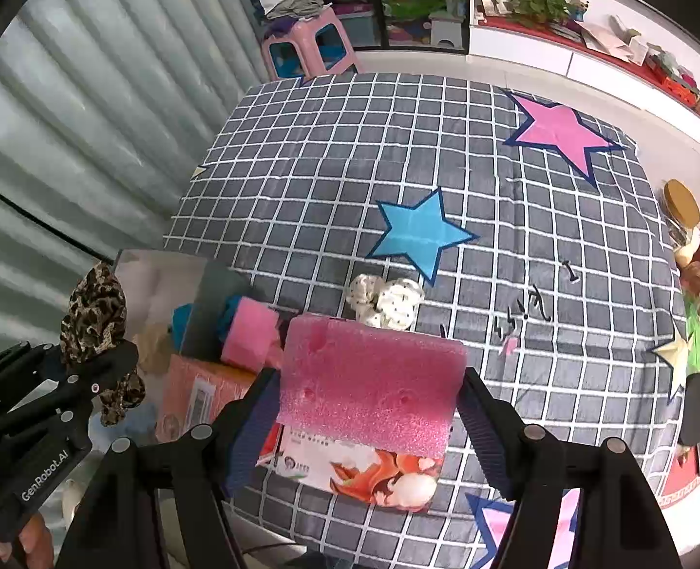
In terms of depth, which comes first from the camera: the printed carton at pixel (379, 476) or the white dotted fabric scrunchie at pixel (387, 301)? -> the printed carton
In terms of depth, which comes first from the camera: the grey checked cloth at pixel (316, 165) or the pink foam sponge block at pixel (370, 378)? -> the pink foam sponge block
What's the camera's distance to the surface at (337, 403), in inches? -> 4.2 in
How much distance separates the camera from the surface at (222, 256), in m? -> 0.413 m
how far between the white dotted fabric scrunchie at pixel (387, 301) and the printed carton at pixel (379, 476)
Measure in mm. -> 165 mm
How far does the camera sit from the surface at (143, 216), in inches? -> 32.6 in
